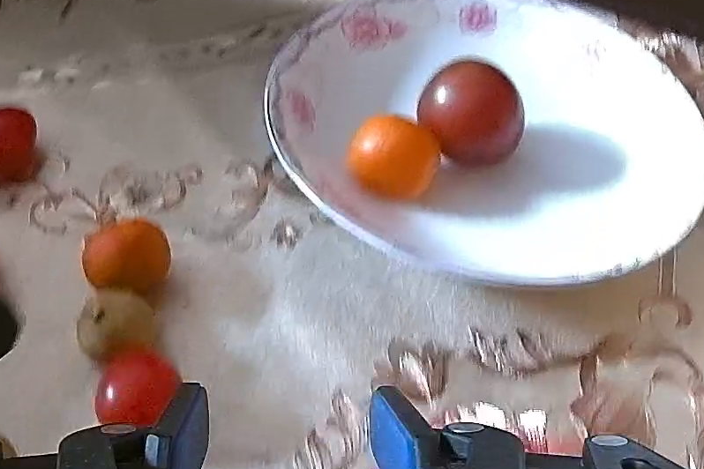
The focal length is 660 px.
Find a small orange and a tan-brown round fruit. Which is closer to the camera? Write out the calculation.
Small orange: at (393, 156), depth ≈ 23.5 cm
Tan-brown round fruit: at (115, 319), depth ≈ 20.3 cm
Depths: 20.3 < 23.5
Closer: tan-brown round fruit
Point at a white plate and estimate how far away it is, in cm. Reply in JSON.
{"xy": [572, 238], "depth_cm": 23.2}
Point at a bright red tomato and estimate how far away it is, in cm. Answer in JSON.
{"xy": [137, 385], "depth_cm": 18.5}
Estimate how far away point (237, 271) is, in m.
0.244
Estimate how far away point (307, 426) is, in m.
0.202
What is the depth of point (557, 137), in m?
0.270
